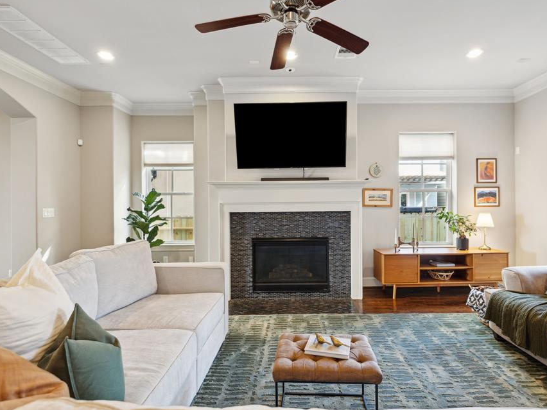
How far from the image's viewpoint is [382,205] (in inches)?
192

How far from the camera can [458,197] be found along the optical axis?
486 centimetres

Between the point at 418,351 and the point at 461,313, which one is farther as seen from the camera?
the point at 461,313

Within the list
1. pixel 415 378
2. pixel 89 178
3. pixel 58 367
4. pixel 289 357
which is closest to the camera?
pixel 58 367

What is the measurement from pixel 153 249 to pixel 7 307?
176 inches

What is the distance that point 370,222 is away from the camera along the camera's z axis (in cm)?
488

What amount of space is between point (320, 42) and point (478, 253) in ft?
10.6

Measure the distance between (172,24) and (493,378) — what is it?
12.1 feet

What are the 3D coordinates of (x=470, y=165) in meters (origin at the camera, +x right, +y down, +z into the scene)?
(2.81, -0.57, 4.85)

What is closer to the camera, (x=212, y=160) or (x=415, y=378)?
(x=415, y=378)

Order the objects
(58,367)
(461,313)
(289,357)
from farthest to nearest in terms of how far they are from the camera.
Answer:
(461,313)
(289,357)
(58,367)

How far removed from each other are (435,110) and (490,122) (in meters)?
0.80

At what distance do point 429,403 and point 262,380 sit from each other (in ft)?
3.40

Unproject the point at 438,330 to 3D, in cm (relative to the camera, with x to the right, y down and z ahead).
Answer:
(153, 117, 316)

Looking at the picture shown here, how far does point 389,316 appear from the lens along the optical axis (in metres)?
3.61

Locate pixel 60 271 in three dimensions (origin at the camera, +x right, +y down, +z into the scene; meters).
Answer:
(-1.21, 0.38, 2.08)

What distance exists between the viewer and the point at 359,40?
2.23m

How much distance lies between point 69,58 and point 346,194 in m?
3.41

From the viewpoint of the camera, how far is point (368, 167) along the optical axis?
4887 mm

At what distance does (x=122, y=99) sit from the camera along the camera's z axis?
5292 millimetres

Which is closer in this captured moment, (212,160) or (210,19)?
(210,19)

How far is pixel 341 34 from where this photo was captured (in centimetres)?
218

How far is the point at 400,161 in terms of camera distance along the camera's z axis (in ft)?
16.2
